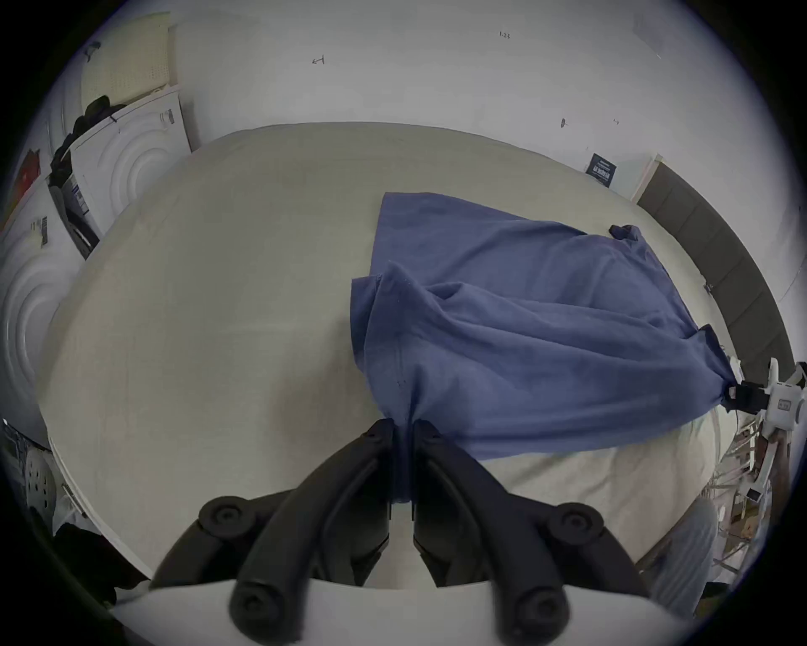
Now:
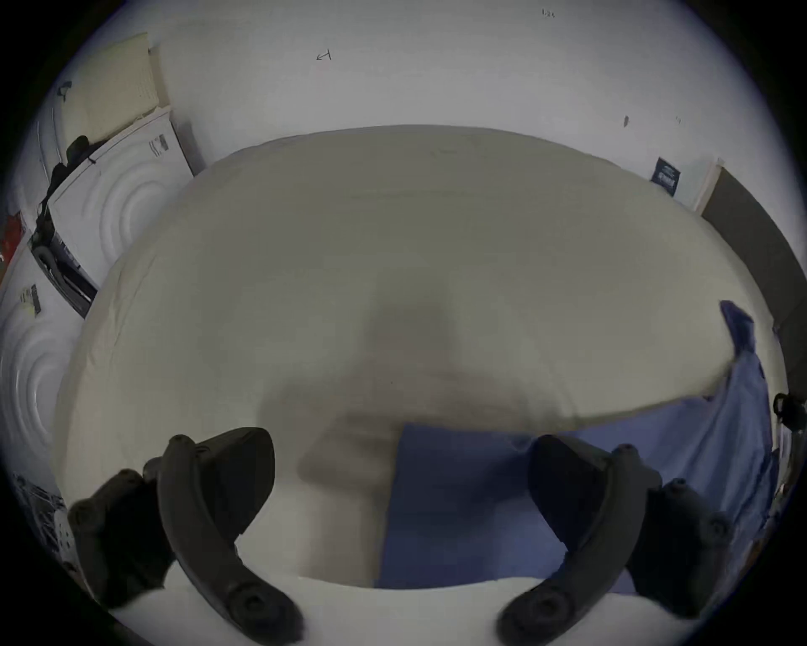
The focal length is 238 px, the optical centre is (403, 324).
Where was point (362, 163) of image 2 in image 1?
[346, 145]
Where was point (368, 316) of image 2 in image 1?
[354, 197]
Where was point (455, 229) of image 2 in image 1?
[399, 174]
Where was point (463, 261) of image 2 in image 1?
[401, 184]
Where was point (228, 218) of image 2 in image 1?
[254, 168]
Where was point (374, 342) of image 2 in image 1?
[357, 203]
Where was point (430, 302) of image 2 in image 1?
[383, 194]
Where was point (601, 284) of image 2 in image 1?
[480, 198]
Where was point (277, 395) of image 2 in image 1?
[310, 218]
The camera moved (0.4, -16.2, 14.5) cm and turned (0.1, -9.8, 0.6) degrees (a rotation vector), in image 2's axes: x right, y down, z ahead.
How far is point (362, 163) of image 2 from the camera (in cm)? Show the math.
Match in image 1: (346, 145)
Lens distortion: too large to triangulate
Depth by eye ≈ 30.9 cm
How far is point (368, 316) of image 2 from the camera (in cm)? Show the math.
Match in image 1: (354, 197)
Lens distortion: too large to triangulate
Depth by eye ≈ 14.4 cm
